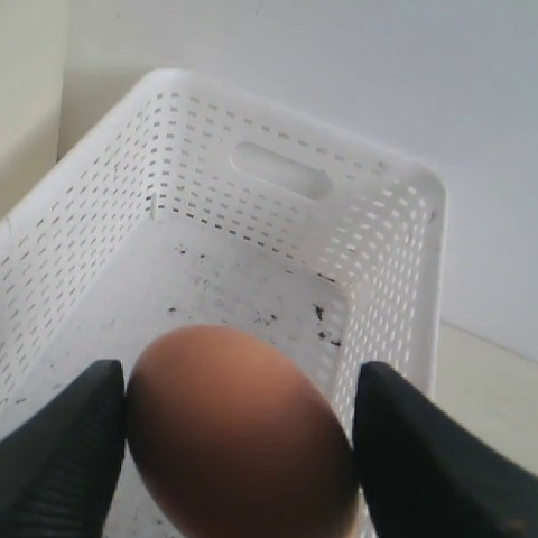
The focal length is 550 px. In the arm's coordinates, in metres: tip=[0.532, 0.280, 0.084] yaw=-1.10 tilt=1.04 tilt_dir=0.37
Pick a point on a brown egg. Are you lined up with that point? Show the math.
Brown egg: pixel (238, 432)
Spot straight below the gripper: (244, 402)
Error right in the image ~ -0.004 m
Error up in the image ~ -0.012 m
Image right, in the arm's axes = (cos(yaw), sin(yaw)) = (cos(-1.10), sin(-1.10)) = (0.454, -0.891)
Image up, in the arm's axes = (-sin(yaw), cos(yaw)) = (0.891, 0.454)
Move = error right * image right + error up * image up = -0.004 * (0.454, -0.891) + (-0.012) * (0.891, 0.454) = (-0.013, -0.002) m
Target = tip + move = (0.532, 0.280) + (-0.013, -0.002) = (0.519, 0.278) m
Distance to move = sqrt((-0.013)**2 + (-0.002)**2) = 0.013 m
Lined up (within 0.02 m)? 0.013 < 0.02, so yes
